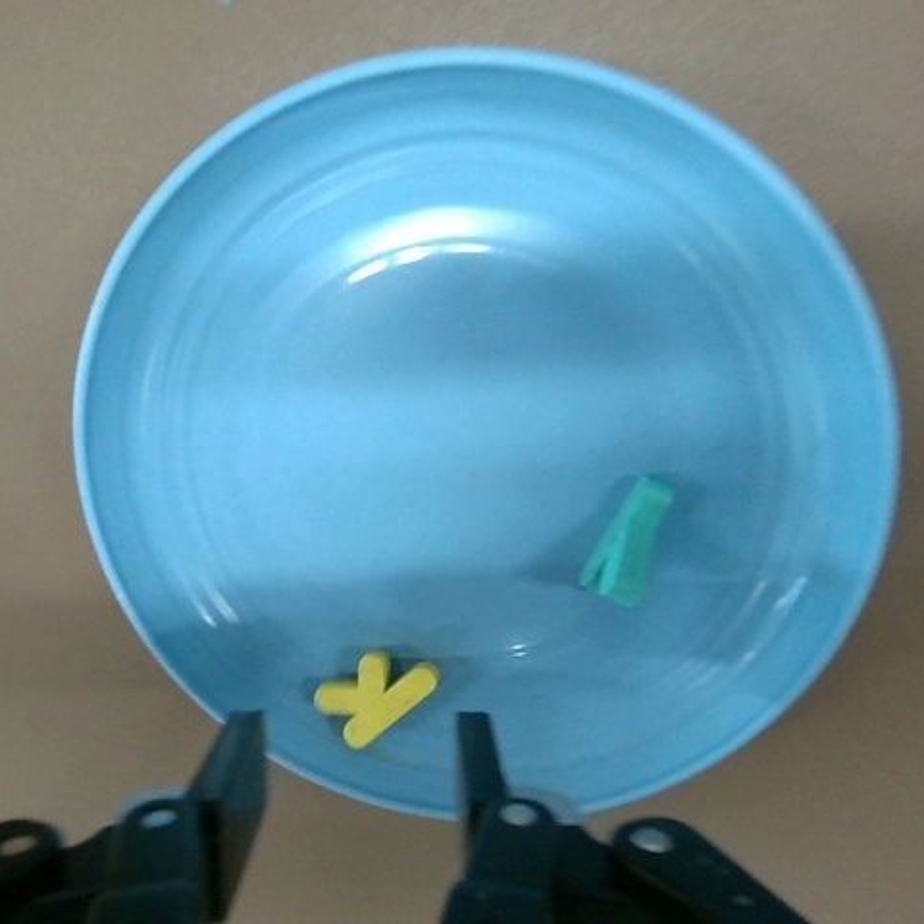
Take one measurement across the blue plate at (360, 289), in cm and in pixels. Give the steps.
Real span: about 19.2 cm
Edges: (74, 433), (898, 433)
Apparent span = 898 - 74 = 824 px
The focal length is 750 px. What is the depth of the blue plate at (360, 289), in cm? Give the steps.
Depth = focal length * real span / apparent span = 750 * 19.2 / 824 = 17.5 cm
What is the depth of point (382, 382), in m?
0.193
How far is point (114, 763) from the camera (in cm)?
26.2
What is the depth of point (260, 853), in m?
0.265
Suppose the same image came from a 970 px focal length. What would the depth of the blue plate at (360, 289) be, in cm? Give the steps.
Depth = focal length * real span / apparent span = 970 * 19.2 / 824 = 22.6 cm
